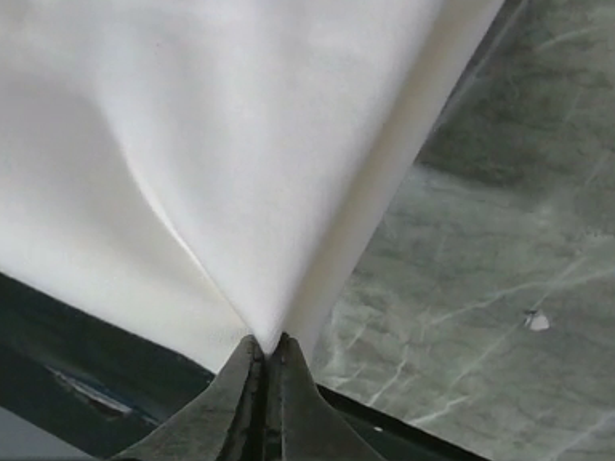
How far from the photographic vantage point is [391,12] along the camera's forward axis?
185 millimetres

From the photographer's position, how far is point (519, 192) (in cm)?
23.4

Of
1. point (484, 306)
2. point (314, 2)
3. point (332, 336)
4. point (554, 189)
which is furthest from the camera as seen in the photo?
point (332, 336)

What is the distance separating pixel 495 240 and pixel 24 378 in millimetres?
310

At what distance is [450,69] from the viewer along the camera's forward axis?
0.194 m

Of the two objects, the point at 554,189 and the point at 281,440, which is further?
the point at 554,189

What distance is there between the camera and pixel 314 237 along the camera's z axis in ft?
0.517

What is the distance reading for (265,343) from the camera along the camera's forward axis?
0.135 meters

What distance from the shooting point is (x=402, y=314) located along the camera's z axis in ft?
0.888

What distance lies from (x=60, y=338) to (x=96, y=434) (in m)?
0.067

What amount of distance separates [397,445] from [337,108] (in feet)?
0.583

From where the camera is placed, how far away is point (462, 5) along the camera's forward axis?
7.49 inches

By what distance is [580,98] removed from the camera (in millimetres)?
216

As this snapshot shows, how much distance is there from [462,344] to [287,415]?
0.184 meters

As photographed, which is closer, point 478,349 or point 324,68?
point 324,68

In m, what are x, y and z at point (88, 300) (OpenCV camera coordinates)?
(-0.059, 0.019, 0.167)

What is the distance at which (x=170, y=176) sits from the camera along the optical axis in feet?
0.576

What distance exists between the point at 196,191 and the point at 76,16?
87 mm

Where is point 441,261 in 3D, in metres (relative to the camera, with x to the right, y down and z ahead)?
(0.054, 0.013, 0.255)

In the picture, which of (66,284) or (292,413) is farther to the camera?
(66,284)

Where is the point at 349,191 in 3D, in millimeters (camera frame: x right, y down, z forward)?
(11, -10, 169)

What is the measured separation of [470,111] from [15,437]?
0.381 meters

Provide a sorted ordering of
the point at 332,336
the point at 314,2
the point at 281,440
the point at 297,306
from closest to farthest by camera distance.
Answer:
the point at 281,440 → the point at 297,306 → the point at 314,2 → the point at 332,336
